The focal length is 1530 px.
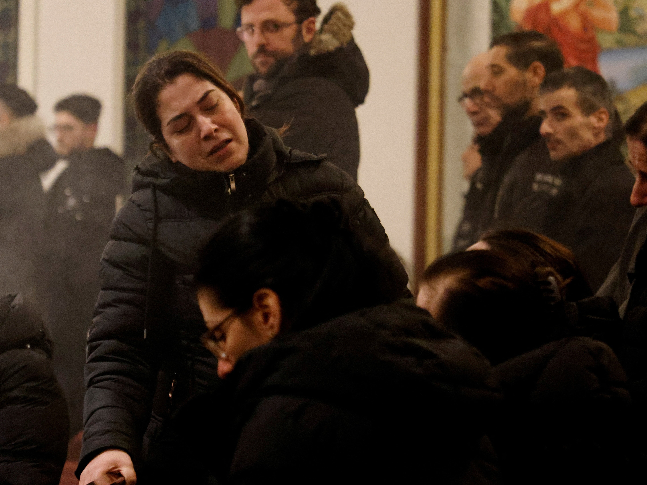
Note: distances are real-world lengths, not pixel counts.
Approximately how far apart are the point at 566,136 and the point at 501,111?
0.29m

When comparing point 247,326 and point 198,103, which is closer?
point 247,326

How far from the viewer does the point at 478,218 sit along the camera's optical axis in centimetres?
549

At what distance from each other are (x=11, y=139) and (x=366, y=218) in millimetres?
2559

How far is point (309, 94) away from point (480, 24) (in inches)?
26.7

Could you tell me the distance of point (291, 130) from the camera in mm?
5138

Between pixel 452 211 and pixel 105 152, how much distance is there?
4.87ft

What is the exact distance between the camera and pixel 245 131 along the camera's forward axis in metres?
4.15

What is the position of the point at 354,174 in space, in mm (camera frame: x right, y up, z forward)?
(106, 231, 5214)

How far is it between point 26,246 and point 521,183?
6.73 feet

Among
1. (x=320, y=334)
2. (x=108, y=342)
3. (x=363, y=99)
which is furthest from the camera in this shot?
(x=363, y=99)

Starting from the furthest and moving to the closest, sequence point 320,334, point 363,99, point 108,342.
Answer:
point 363,99 > point 108,342 > point 320,334

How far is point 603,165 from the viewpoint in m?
5.15

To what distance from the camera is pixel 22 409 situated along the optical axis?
4473 millimetres

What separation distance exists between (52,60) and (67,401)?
6.07 ft

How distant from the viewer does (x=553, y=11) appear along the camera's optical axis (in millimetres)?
5391

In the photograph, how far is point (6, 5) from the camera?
641 centimetres

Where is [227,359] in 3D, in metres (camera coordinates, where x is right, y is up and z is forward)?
(-0.17, -0.21, 2.71)

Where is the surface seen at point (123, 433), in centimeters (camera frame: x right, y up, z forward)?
(-50, -48, 383)

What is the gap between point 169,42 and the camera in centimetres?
599

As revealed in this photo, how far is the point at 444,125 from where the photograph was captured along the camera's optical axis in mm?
5555

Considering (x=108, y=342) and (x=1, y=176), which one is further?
(x=1, y=176)
